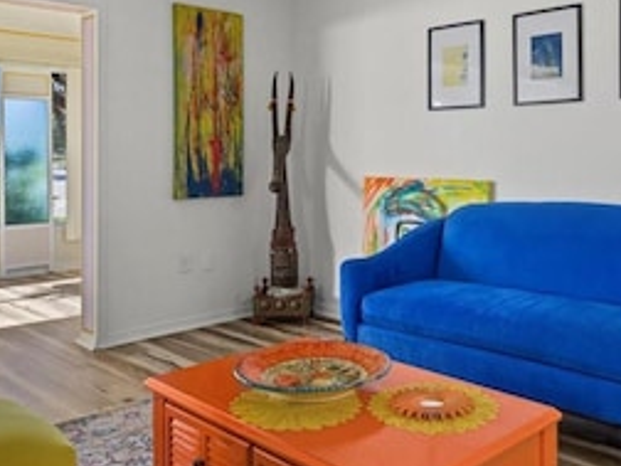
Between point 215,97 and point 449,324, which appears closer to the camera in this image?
point 449,324

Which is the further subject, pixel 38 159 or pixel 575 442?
pixel 38 159

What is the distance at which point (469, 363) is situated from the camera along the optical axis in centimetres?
316

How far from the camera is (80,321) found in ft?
17.3

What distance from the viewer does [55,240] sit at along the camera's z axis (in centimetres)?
757

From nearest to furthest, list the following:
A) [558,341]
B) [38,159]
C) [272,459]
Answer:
[272,459]
[558,341]
[38,159]

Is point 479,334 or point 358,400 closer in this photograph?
point 358,400

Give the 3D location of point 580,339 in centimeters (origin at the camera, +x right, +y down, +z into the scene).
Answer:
(108, 42, 275)

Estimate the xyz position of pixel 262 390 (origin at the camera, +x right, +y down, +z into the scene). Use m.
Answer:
(-0.13, 0.47, 2.25)

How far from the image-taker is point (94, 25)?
14.4ft

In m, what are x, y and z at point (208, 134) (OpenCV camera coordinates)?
(-0.70, -0.71, 4.97)

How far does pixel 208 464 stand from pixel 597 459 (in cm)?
156

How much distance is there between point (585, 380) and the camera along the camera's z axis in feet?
9.05

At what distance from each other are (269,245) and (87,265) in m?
1.31

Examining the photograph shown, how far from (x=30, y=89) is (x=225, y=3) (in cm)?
331

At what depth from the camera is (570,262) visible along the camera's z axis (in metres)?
3.34

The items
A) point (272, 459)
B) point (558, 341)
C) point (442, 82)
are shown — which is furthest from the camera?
point (442, 82)

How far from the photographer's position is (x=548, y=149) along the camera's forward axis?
3.77 m

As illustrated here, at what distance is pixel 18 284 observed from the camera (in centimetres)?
688

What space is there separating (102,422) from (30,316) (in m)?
2.43

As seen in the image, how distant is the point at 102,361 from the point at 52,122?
402cm

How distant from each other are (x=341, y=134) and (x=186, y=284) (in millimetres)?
1507

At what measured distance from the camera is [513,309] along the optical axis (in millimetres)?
3054
